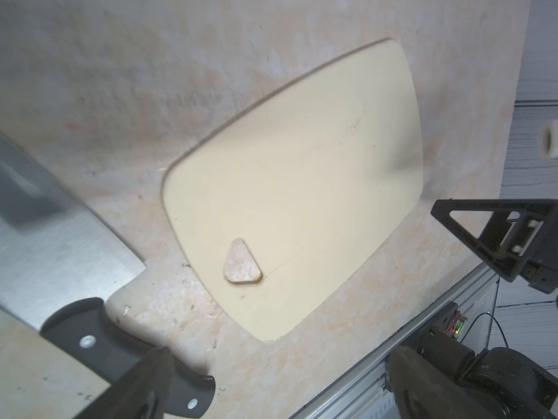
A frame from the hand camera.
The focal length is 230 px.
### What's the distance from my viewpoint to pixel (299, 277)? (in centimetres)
23.7 centimetres.

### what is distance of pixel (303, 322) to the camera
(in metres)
0.255 metres.

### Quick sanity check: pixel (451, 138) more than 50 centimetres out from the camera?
No.

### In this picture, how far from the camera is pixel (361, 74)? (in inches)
9.1 inches.

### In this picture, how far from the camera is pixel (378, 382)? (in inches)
14.1 inches.

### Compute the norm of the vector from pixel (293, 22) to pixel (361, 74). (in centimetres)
8.3 centimetres.

